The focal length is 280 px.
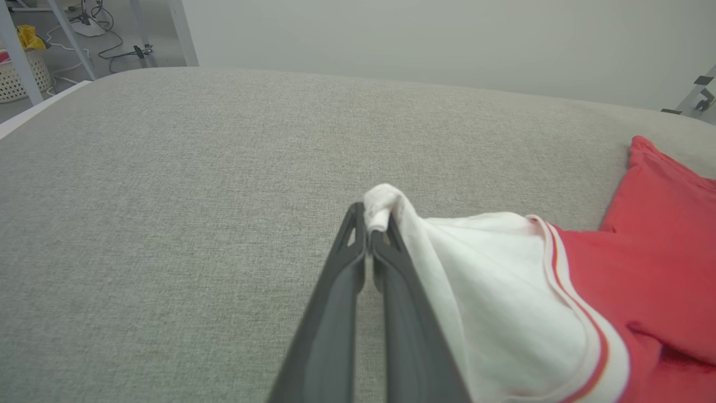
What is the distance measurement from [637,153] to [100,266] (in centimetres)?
48.4

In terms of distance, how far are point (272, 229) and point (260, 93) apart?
201mm

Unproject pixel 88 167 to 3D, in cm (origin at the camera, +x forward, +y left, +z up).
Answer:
(21.5, 22.2, 1.9)

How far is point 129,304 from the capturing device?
5.77 inches

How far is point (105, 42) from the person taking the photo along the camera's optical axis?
52.55 inches

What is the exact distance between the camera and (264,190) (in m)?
0.208

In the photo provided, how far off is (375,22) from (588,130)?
423 millimetres

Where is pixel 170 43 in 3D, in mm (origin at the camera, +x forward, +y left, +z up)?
(1392, 984, 773)

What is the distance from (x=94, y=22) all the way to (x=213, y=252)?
2.117 m

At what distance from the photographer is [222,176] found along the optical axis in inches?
8.50

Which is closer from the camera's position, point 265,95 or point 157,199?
point 157,199

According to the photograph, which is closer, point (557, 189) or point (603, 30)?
point (557, 189)

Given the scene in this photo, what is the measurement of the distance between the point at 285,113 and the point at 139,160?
0.446 ft

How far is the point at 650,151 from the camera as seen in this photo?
0.288 meters

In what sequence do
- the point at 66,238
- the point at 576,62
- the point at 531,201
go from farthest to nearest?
the point at 576,62 > the point at 531,201 > the point at 66,238

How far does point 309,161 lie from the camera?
0.235 m

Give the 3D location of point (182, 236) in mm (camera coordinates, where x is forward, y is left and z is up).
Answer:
(177, 115, -30)

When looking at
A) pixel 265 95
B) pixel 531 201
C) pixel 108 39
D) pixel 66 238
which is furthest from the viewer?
pixel 108 39

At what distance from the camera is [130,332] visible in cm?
13.8

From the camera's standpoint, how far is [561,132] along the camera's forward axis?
31.6 centimetres

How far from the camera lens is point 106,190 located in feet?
0.651

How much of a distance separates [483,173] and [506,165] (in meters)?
0.031

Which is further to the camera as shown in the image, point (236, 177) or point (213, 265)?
point (236, 177)
